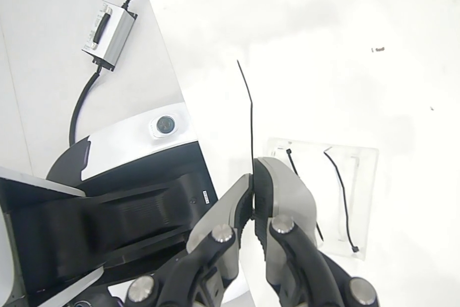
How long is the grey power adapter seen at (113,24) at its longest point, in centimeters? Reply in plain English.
The actual length of the grey power adapter seen at (113,24) is close to 28.0 centimeters.

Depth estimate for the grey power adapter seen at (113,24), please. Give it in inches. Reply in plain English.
The distance from the camera to the grey power adapter seen at (113,24) is 39.3 inches.

